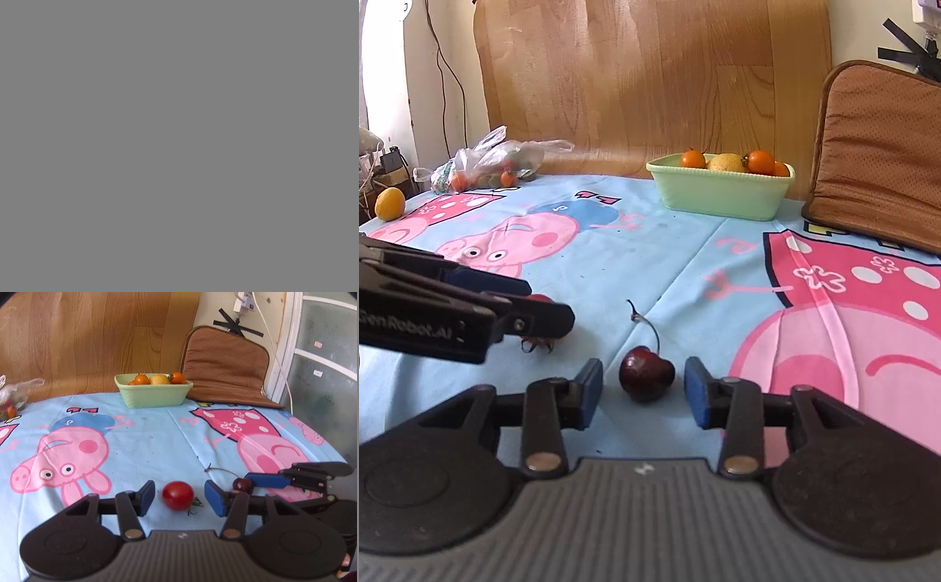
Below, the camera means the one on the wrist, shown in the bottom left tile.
> How wide does the red tomato seen at (178,495) measure? Roughly is fine. Answer in a sentence.
The red tomato seen at (178,495) is approximately 30 millimeters in width.
> Tell me how far into the scene the red tomato seen at (178,495) sits, measured from the camera. Roughly is fine. Answer in a sentence.
In this image, the depth of the red tomato seen at (178,495) is roughly 145 millimeters.
> Tell me the distance from the camera to the tabletop seen at (145,443). Roughly is fine. Answer in a sentence.
The photo places the tabletop seen at (145,443) at a depth of 240 millimeters.
